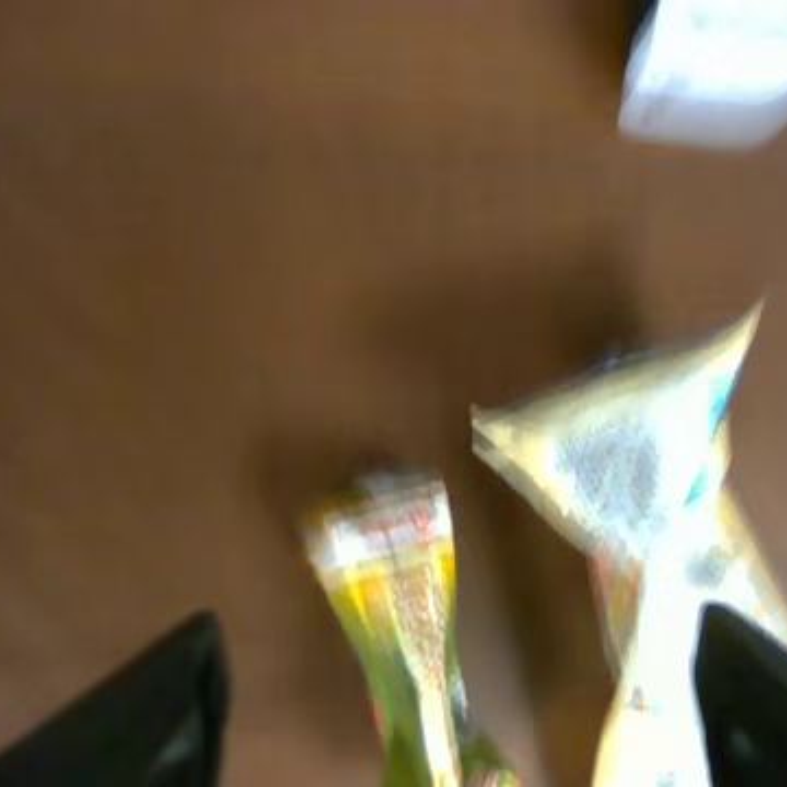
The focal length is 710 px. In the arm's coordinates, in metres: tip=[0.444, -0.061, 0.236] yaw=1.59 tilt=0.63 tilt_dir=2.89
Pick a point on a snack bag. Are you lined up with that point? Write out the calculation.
Snack bag: at (611, 449)
Where the gripper would land if it went straight down: (364, 542)
Gap right in the picture: about 0.094 m
Gap up in the picture: about 0.041 m
Picture right, in the arm's axes = (cos(yaw), sin(yaw)) = (cos(1.59), sin(1.59)) = (-0.019, 1.000)
Picture up, in the arm's axes = (-sin(yaw), cos(yaw)) = (-1.000, -0.019)
Move = gap right * picture right + gap up * picture up = 0.094 * (-0.019, 1.000) + 0.041 * (-1.000, -0.019) = (-0.043, 0.093) m
Goal = tip + move = (0.444, -0.061) + (-0.043, 0.093) = (0.401, 0.032) m
Length of the move = sqrt((-0.043)^2 + 0.093^2) = 0.102 m
Lined up (within 0.02 m)? 0.102 >= 0.02, so no
